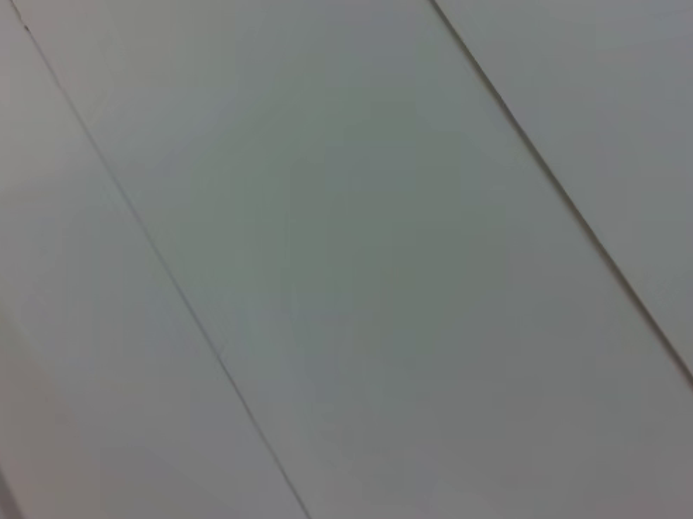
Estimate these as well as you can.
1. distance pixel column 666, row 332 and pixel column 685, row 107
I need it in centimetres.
~10.9 cm.
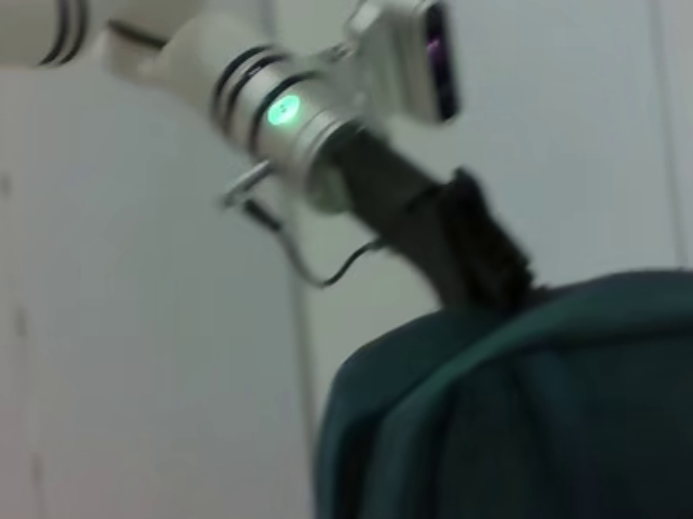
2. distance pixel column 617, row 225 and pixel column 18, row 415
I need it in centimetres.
~86.4 cm.
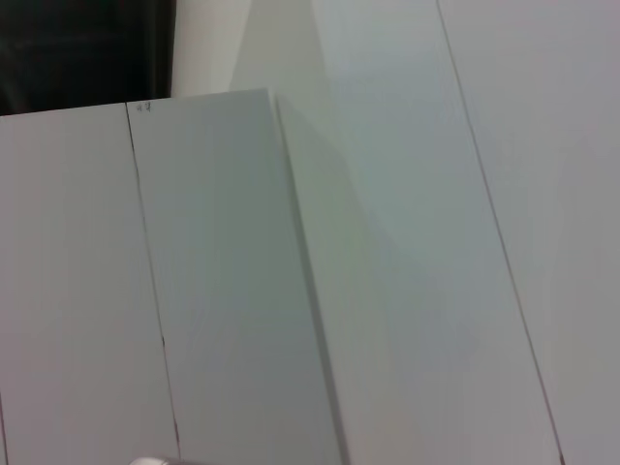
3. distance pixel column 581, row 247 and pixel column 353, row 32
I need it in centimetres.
~51.1 cm.
